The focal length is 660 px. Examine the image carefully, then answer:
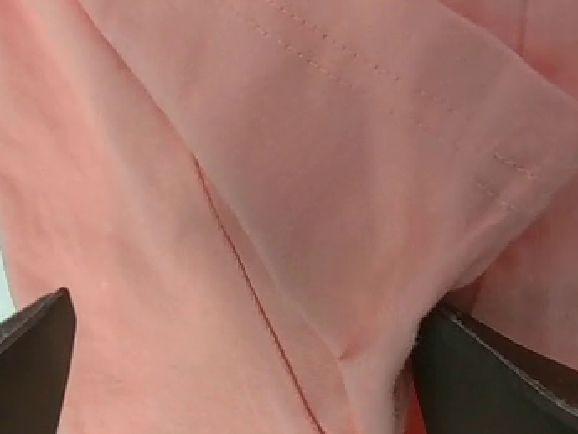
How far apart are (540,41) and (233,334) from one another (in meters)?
0.100

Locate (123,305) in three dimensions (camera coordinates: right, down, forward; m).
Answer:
(-0.049, 0.026, 0.191)

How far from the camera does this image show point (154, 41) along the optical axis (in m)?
0.163

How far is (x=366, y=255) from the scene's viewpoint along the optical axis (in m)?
0.148

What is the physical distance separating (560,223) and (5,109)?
161 millimetres

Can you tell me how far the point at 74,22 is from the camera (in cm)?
17.7

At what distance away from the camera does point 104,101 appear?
0.176 meters

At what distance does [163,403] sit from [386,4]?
0.125 meters

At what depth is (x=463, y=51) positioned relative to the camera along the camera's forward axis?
0.437ft

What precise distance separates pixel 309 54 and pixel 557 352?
82 mm

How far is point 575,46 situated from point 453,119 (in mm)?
26

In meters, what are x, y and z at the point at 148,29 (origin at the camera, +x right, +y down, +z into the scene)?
(-0.036, -0.047, 0.164)

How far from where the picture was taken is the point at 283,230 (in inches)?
6.09

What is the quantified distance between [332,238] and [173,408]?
0.076 m

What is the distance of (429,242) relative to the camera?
13.9 cm

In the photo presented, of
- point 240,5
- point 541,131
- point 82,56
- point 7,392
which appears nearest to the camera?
point 7,392

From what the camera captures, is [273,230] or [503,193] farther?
[273,230]

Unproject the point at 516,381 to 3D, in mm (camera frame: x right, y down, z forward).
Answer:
(32, 23, 94)

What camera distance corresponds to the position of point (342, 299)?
151 millimetres

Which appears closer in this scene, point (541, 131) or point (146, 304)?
point (541, 131)

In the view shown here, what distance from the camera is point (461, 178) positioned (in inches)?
5.30

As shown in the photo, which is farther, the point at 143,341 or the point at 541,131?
the point at 143,341

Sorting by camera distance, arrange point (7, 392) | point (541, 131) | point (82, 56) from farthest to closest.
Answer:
point (82, 56)
point (541, 131)
point (7, 392)
